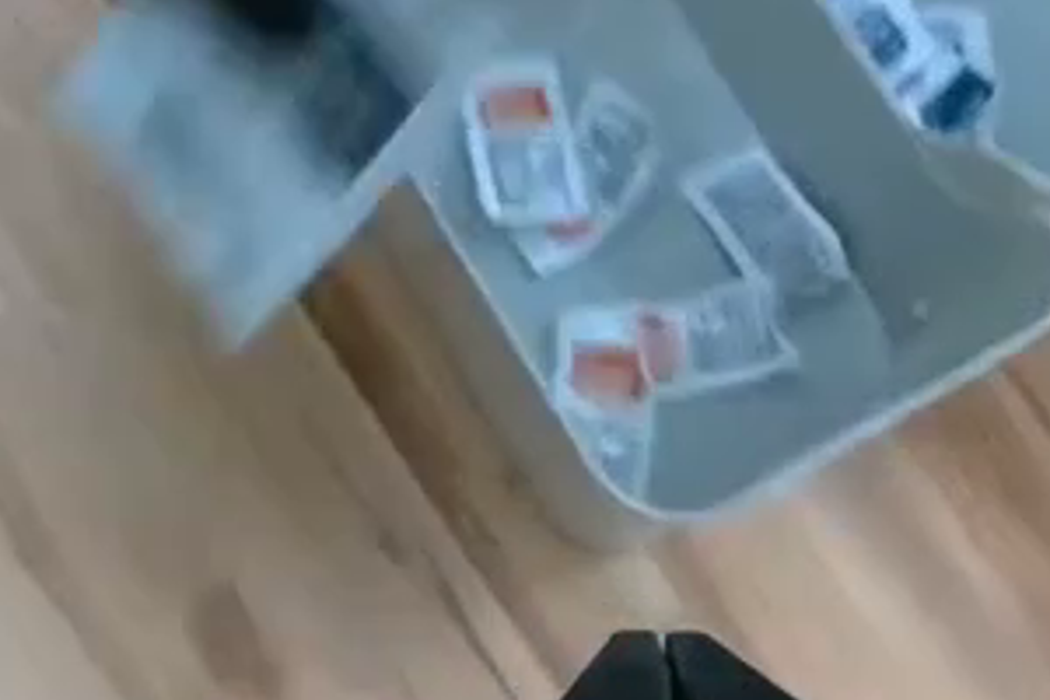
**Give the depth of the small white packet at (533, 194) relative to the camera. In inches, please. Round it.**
13

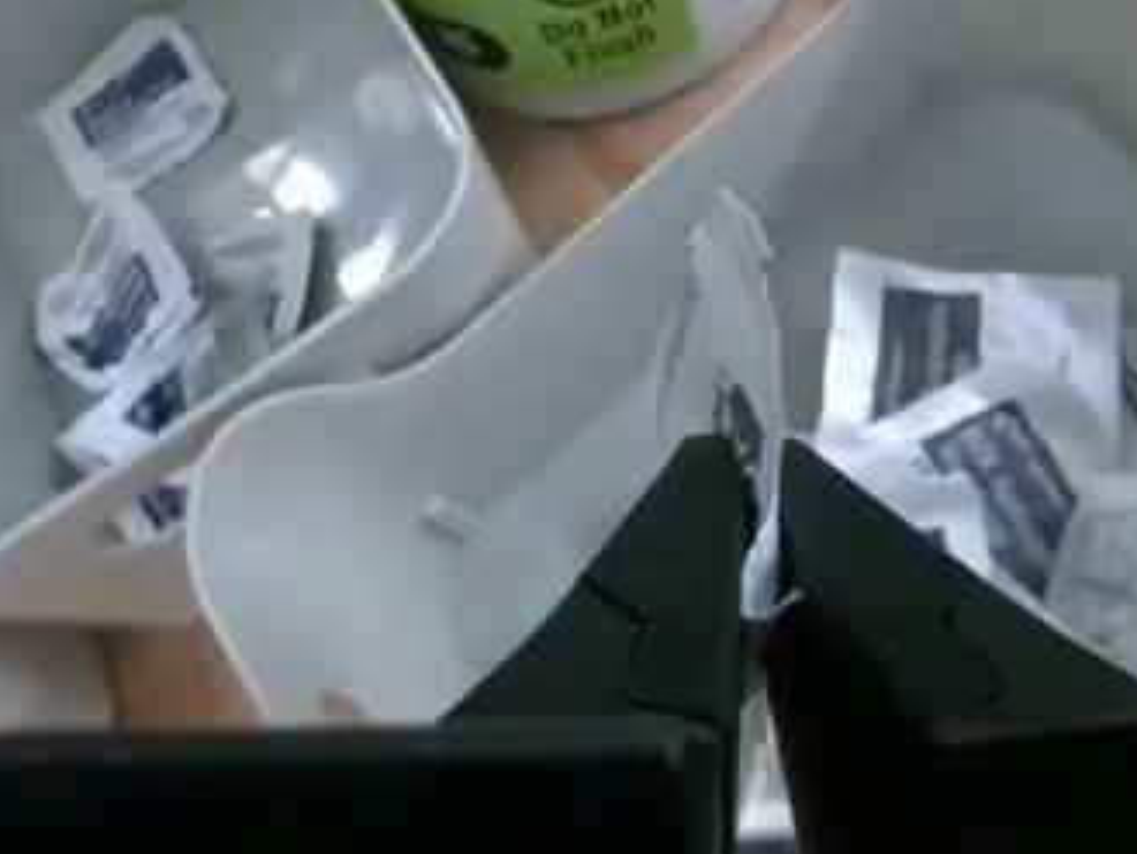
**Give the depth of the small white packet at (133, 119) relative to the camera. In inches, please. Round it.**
13

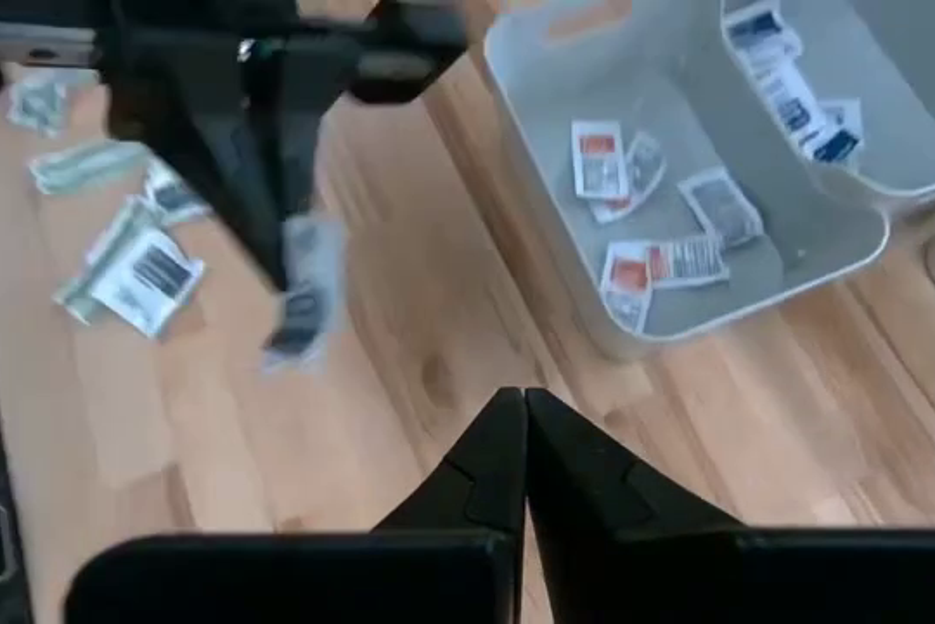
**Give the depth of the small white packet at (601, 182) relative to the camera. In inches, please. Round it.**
14

